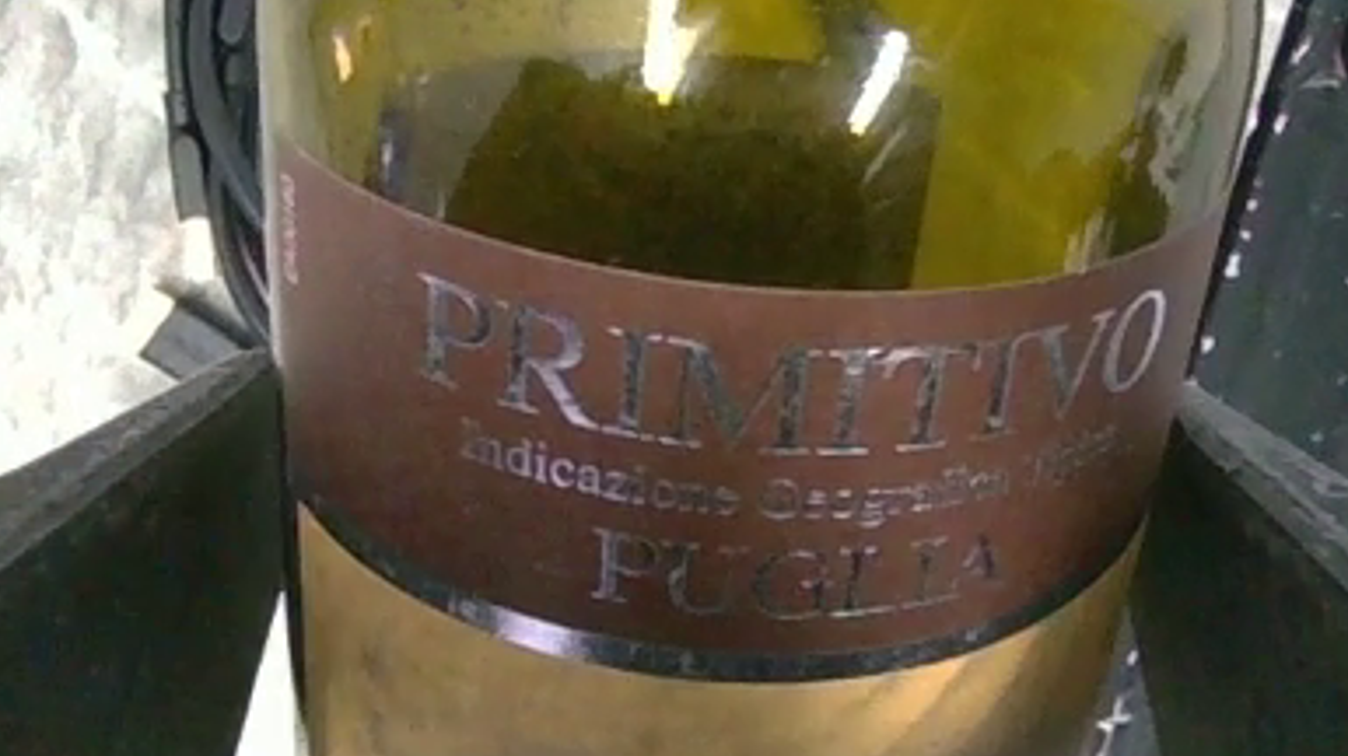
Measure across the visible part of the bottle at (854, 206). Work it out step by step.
Real span ≈ 6.7 cm
Endpoints: (278, 206), (1223, 206)
Apparent span = 1223 − 278 = 945 px
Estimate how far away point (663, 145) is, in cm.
9.0
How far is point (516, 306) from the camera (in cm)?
9.4
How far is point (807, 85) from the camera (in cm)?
8.9
